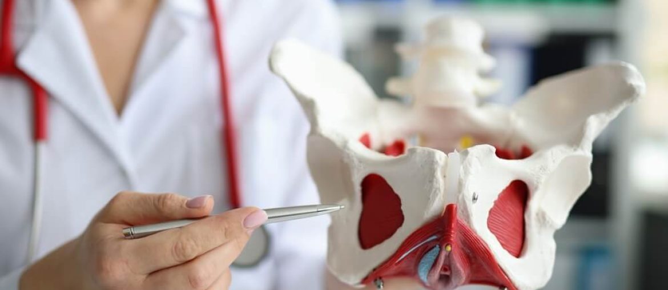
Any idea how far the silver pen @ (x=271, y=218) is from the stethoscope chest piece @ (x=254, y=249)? 23.9 centimeters.
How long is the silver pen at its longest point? 13.6 centimeters.
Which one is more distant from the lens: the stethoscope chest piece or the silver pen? The stethoscope chest piece.
